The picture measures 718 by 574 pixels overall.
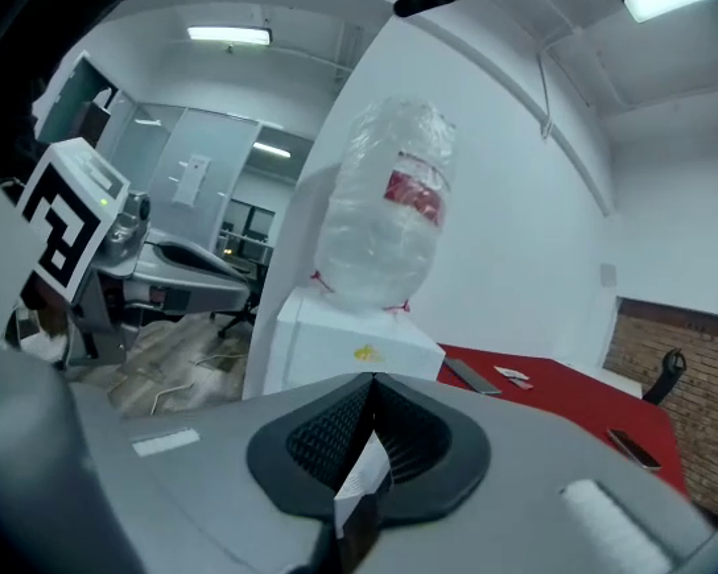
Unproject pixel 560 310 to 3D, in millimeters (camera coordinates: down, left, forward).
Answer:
(168, -1171, 843)

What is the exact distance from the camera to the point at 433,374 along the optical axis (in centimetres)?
34.4

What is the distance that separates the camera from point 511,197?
638mm

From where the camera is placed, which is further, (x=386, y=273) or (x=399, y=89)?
(x=399, y=89)

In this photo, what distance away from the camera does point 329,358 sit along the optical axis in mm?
300

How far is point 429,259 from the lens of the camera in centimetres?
36.0

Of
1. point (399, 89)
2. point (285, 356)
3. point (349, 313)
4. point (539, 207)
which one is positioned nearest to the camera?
point (285, 356)

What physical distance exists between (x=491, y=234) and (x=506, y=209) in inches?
5.39

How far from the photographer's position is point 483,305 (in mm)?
722

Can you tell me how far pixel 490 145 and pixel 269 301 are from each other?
3.245ft

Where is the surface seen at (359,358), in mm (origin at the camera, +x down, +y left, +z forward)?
(112, 0, 308)

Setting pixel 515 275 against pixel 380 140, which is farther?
pixel 515 275

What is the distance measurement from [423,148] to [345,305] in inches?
12.63

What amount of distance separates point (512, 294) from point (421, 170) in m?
0.763

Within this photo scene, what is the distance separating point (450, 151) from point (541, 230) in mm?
793

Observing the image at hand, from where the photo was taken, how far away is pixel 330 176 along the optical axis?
534 mm

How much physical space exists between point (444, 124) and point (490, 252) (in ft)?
1.817

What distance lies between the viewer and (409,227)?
315mm

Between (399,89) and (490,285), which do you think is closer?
(399,89)

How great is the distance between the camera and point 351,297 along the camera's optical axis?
0.360 metres

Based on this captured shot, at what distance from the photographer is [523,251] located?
0.702 meters

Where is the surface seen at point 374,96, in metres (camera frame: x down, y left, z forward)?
(-0.622, -0.038, 0.488)

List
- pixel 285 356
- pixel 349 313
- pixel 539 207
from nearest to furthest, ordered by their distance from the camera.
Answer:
pixel 285 356 < pixel 349 313 < pixel 539 207
